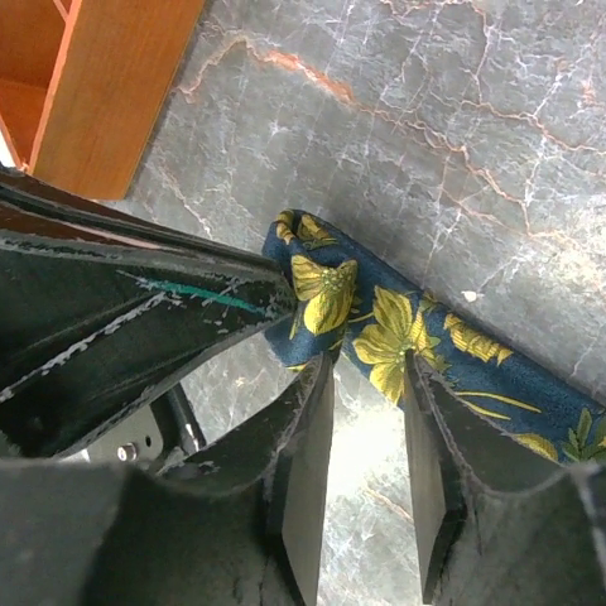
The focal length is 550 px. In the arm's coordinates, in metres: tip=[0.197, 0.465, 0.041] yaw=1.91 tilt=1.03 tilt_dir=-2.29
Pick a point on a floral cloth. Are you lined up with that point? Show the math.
Floral cloth: pixel (366, 312)
Where the gripper would land if lowered vertically: (432, 353)
Error right in the image ~ -0.018 m
Error up in the image ~ 0.013 m
Image right, in the arm's axes = (cos(yaw), sin(yaw)) = (cos(1.91), sin(1.91)) = (-0.333, 0.943)
Image up, in the arm's axes = (-sin(yaw), cos(yaw)) = (-0.943, -0.333)
Move = error right * image right + error up * image up = -0.018 * (-0.333, 0.943) + 0.013 * (-0.943, -0.333) = (-0.006, -0.021) m
Goal = tip + move = (0.197, 0.465) + (-0.006, -0.021) = (0.191, 0.444) m
Length of the move = sqrt((-0.006)**2 + (-0.021)**2) = 0.022 m
Lined up (within 0.02 m)? 0.022 >= 0.02, so no
